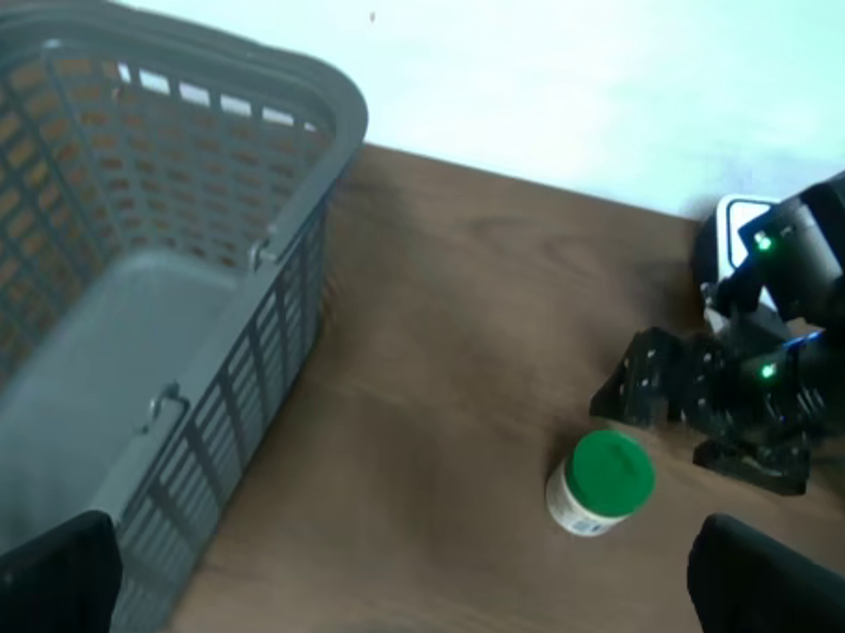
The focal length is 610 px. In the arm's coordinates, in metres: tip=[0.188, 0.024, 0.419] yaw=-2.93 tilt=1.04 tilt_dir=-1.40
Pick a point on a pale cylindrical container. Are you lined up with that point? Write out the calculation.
Pale cylindrical container: at (600, 485)
Where the gripper would land, going straight down: below the image
Error right in the image ≈ 0.185 m
Error up in the image ≈ 0.137 m
Image right, in the arm's axes = (cos(yaw), sin(yaw)) = (cos(-2.93), sin(-2.93)) = (-0.978, -0.210)
Image up, in the arm's axes = (-sin(yaw), cos(yaw)) = (0.210, -0.978)
Move = error right × image right + error up × image up = 0.185 × (-0.978, -0.210) + 0.137 × (0.210, -0.978) = (-0.152, -0.173) m
Target = tip + move = (0.188, 0.024) + (-0.152, -0.173) = (0.036, -0.149) m
Distance to move = √((-0.152)² + (-0.173)²) = 0.230 m
Lined up (within 0.02 m)? 0.230 ≥ 0.02, so no
